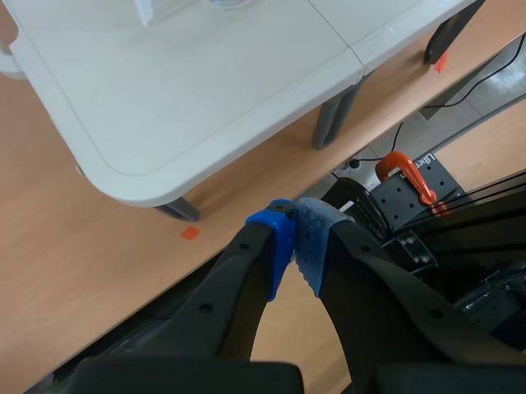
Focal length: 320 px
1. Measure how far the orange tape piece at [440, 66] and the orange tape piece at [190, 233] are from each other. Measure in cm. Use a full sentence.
The vector from the orange tape piece at [440, 66] to the orange tape piece at [190, 233] has a length of 49.7 cm.
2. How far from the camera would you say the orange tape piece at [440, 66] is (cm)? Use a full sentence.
The camera sees the orange tape piece at [440, 66] at a depth of 53.9 cm.
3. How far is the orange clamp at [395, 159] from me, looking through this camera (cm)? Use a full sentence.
The camera is separated from the orange clamp at [395, 159] by 49.4 cm.
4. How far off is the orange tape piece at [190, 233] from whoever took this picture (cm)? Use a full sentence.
The scene depth at the orange tape piece at [190, 233] is 49.8 cm.
